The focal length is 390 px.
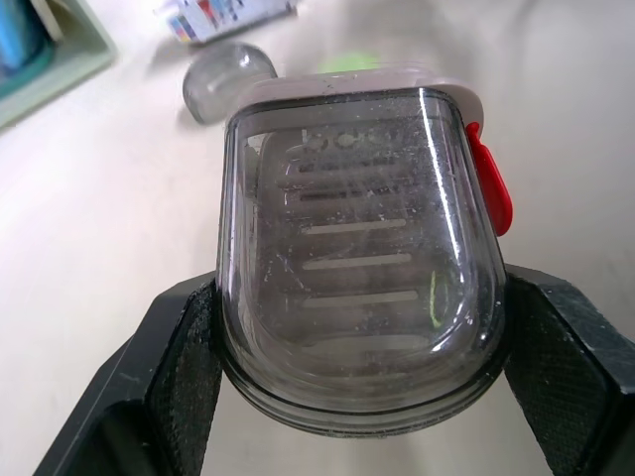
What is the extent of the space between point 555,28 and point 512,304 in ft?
0.697

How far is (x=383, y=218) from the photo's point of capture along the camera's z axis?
8.7 cm

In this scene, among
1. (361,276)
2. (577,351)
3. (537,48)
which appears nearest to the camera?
(577,351)

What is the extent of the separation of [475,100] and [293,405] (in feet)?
0.289

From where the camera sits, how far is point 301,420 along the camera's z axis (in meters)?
0.074

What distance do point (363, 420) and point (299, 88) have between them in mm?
79

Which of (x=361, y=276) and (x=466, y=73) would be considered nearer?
(x=361, y=276)

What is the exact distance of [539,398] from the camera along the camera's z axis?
0.074m

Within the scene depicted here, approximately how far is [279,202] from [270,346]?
0.107 feet

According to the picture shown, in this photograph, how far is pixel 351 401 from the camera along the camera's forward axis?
7.1cm

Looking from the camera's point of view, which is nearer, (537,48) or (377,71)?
(377,71)

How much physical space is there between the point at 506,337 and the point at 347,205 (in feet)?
0.142

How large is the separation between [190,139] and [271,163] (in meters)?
0.202

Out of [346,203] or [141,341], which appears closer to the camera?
[141,341]

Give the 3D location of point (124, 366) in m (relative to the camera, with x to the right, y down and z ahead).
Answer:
(-0.031, 0.020, 0.061)

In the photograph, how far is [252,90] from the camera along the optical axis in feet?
0.340

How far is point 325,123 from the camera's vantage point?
0.319ft

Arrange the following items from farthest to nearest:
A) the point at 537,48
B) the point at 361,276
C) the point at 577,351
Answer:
the point at 537,48 → the point at 361,276 → the point at 577,351

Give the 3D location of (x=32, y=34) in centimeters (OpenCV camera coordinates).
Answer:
(-33.1, -23.4, 44.0)

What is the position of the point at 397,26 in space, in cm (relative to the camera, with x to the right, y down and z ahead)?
(5.4, -14.9, 27.2)

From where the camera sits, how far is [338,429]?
7.3 cm

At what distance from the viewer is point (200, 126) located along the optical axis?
27.8 centimetres

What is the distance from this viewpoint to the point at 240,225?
89 mm
